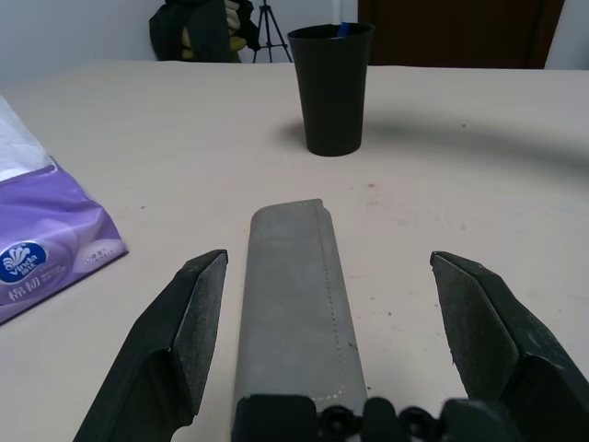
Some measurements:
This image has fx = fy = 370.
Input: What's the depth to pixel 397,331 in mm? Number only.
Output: 197
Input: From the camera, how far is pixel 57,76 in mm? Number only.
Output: 897
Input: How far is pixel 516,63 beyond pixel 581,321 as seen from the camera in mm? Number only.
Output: 1478
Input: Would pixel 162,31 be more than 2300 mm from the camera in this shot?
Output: No.
